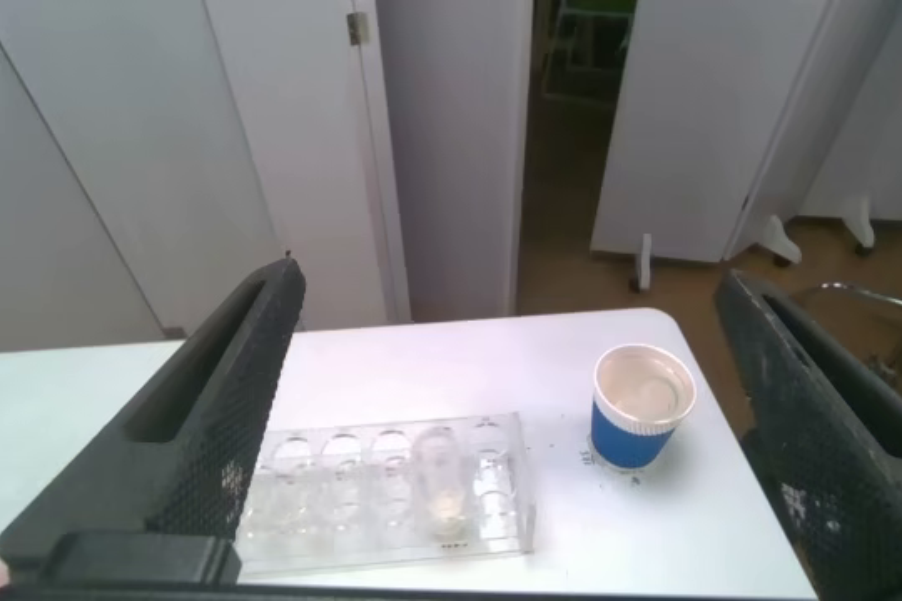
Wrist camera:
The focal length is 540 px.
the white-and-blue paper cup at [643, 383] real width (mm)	71
